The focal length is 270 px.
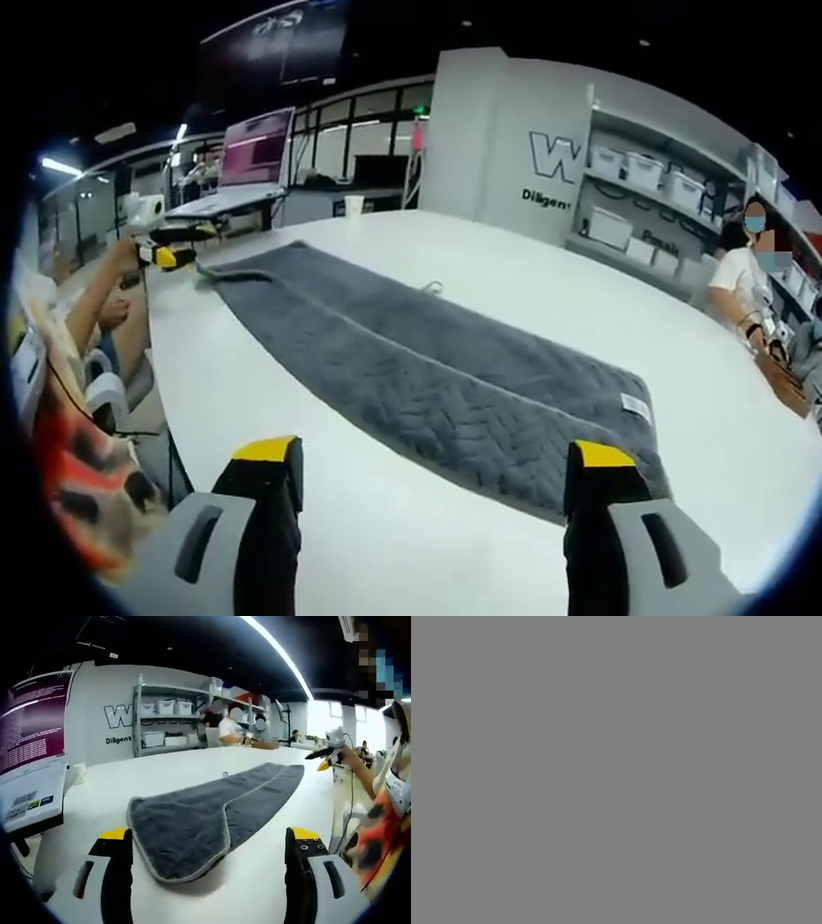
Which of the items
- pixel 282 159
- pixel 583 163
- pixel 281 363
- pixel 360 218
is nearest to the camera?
pixel 281 363

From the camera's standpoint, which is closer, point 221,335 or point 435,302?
point 221,335

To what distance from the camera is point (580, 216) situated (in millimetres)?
2174

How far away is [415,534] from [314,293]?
1.126 feet

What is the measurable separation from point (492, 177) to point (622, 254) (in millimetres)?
1500

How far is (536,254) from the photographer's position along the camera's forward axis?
2.633ft

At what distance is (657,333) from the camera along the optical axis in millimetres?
426

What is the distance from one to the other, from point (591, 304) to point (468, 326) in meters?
0.327

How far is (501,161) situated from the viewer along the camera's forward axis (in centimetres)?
237.6

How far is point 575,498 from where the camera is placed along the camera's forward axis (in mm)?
65

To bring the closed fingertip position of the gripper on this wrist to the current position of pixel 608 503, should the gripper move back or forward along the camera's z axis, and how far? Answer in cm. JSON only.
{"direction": "back", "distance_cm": 7.4}

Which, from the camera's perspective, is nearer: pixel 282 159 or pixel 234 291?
pixel 234 291

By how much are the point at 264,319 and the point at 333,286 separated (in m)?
0.127

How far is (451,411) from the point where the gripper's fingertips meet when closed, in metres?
0.097

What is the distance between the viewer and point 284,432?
0.183 m

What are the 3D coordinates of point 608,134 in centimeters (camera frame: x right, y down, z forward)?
(169.1, -172.7, 164.6)

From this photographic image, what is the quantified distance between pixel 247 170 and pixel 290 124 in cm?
20.5

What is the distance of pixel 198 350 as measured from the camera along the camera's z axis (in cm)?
23.9

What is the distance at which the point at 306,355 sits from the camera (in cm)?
26.1

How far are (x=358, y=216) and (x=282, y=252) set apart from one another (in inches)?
18.43

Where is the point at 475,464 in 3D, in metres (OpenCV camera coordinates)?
(0.036, 0.106, 0.176)

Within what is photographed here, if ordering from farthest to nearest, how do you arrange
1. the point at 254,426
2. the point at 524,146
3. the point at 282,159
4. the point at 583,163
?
the point at 524,146, the point at 583,163, the point at 282,159, the point at 254,426

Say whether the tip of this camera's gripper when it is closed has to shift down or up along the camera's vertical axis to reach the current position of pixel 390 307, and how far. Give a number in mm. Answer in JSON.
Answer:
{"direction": "up", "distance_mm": 72}

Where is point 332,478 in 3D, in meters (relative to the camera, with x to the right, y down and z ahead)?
(-0.065, 0.111, 0.157)

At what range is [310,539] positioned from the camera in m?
0.115

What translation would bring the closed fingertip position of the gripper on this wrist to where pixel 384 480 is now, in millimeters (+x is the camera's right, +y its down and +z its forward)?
(-40, 56, 36)

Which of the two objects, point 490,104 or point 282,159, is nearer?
point 282,159
